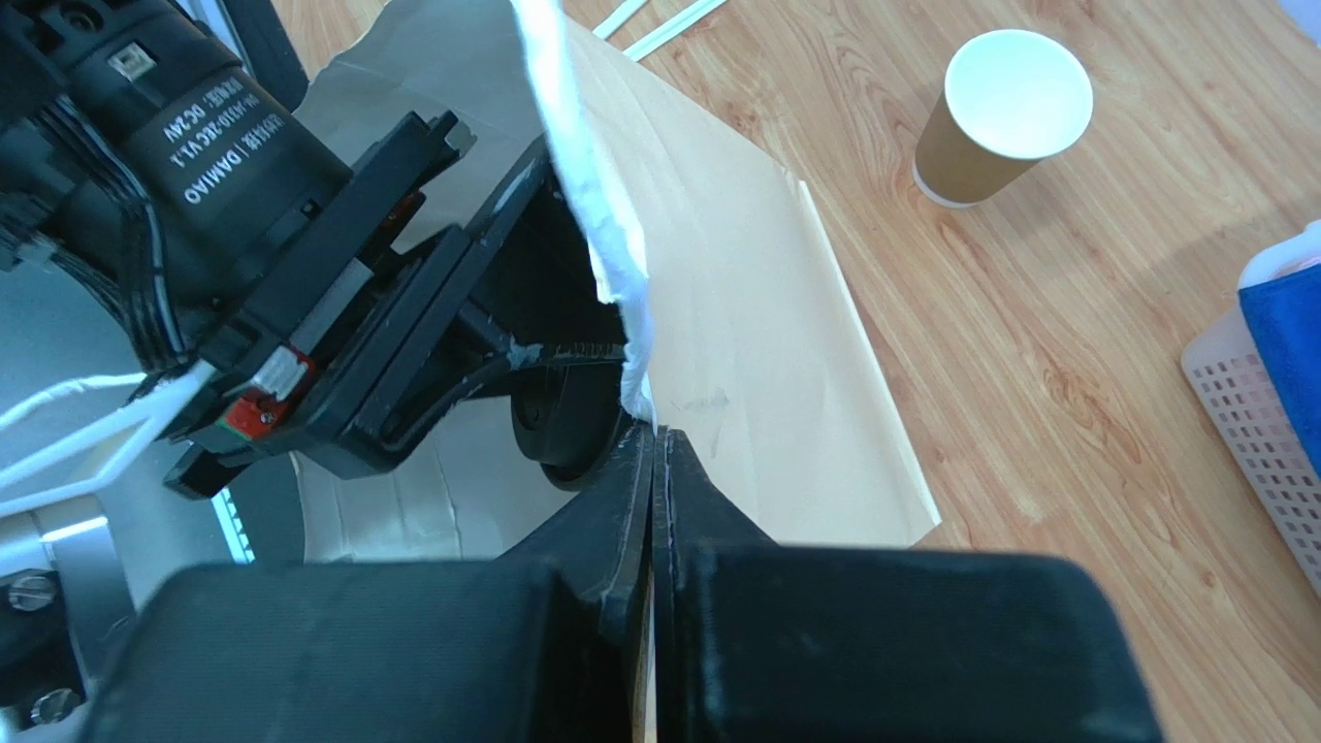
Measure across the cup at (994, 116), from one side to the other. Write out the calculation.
Real span ≈ 8.4 cm
Opposite edges: (954, 53), (1027, 169)
Apparent span = sqrt((1027 - 954)^2 + (169 - 53)^2) = 137 px
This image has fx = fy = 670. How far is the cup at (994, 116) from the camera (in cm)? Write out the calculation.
Depth = focal length * real span / apparent span = 670 * 8.4 / 137 = 41.1 cm
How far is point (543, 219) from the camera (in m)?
0.164
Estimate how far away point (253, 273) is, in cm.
13.9
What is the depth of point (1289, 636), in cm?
41.3
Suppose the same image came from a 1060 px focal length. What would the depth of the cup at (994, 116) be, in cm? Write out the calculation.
Depth = focal length * real span / apparent span = 1060 * 8.4 / 137 = 65.0 cm
